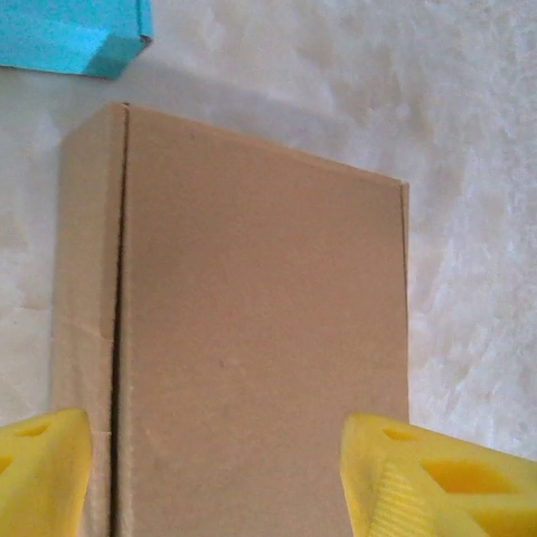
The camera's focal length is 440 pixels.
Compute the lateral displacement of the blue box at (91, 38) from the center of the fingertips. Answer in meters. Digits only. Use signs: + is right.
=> -0.043
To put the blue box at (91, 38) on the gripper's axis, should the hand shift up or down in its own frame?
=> up
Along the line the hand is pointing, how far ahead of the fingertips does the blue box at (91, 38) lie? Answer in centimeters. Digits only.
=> 9.9
